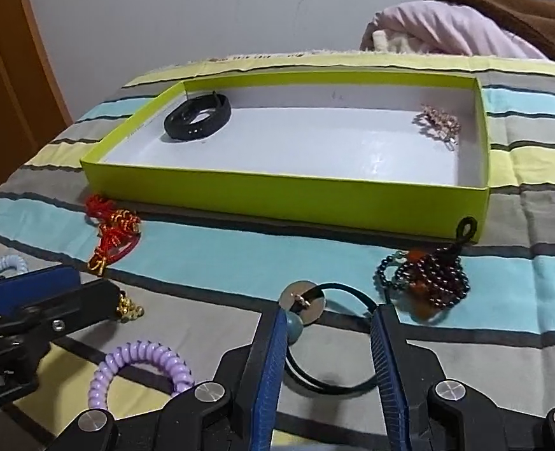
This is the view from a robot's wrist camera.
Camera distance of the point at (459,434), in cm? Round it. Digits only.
6
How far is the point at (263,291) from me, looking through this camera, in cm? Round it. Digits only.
19
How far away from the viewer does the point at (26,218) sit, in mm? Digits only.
294
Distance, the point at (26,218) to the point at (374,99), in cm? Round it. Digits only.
32
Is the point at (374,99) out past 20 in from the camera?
no
